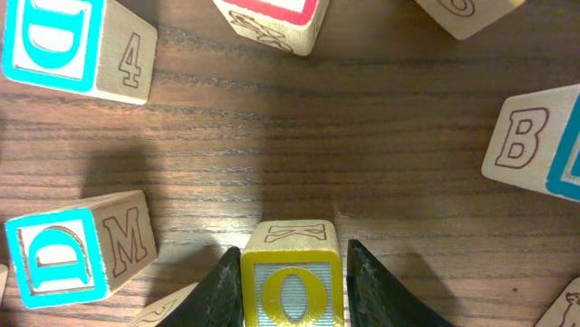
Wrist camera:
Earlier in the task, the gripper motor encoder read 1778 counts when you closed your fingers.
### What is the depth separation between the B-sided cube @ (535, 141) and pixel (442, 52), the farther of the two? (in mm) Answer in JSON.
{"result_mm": 21}

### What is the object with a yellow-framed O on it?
A wooden letter block

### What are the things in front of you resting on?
They are resting on a dark brown wood-grain surface.

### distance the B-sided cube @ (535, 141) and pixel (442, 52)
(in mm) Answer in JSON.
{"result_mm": 43}

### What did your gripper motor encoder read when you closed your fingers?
1778 counts

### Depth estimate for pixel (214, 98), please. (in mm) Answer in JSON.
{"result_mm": 114}

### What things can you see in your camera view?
I can see several wooden letter blocks, a brown wood-grain surface and the dark tips of my gripper.

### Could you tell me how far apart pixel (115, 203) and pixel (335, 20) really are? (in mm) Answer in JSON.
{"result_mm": 103}

